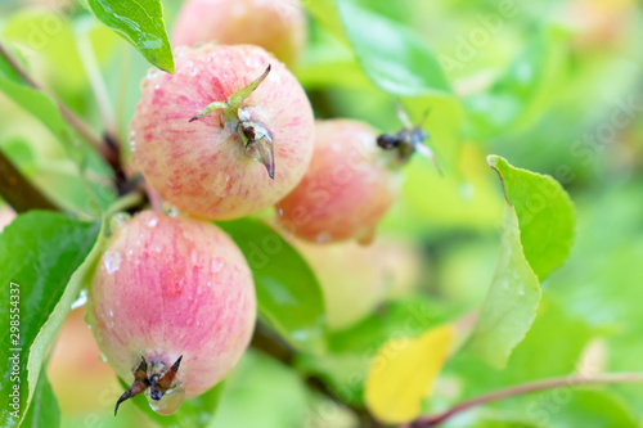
### Across, is the red apple at (170, 306) bigger than 2 in?
No

### Which is nearest the camera out of the red apple at (170, 306) and the yellow leaf at (407, 374)?
The red apple is closer to the camera.

